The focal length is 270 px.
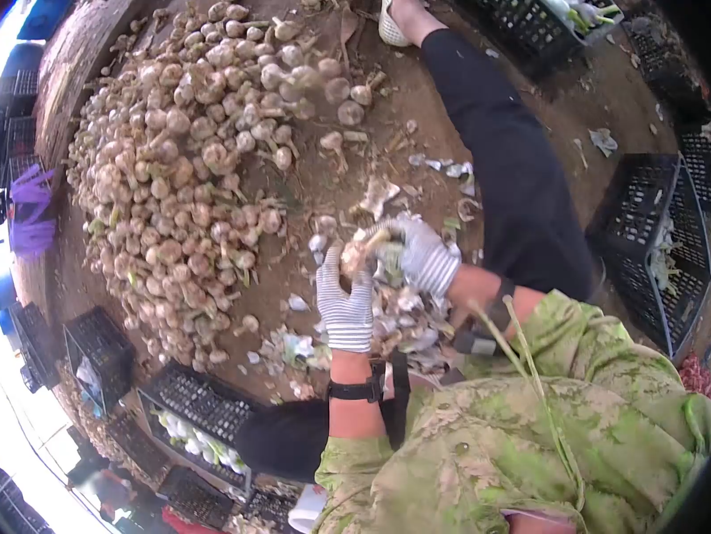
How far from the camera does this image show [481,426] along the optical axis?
0.18m

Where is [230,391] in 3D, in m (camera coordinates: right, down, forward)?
(-0.404, 0.410, 0.764)

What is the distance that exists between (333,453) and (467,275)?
0.28 metres

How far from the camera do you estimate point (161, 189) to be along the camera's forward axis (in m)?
0.46

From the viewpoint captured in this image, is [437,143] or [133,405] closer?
[437,143]

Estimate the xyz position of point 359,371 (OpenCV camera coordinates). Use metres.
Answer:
(0.006, 0.131, 0.327)

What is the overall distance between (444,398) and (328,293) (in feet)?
0.64

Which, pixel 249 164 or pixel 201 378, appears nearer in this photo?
pixel 249 164

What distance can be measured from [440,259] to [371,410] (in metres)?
0.21

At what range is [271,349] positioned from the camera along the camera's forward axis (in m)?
0.70

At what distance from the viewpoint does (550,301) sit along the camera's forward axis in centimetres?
25.8

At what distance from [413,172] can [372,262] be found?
272 millimetres

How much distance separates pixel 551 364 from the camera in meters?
0.24

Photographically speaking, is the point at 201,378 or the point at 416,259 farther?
the point at 201,378

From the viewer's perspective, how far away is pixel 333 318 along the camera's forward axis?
341 millimetres

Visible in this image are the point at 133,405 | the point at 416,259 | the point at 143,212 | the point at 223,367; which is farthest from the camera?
the point at 133,405

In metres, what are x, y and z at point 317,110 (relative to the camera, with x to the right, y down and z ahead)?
(-0.072, -0.322, 0.493)

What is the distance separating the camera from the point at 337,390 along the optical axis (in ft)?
1.06

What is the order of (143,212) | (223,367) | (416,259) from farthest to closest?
(223,367)
(143,212)
(416,259)

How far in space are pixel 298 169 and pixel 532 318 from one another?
51.7 cm

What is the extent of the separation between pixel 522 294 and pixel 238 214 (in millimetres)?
578

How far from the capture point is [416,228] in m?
0.33

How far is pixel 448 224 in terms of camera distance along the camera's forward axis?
0.54 metres
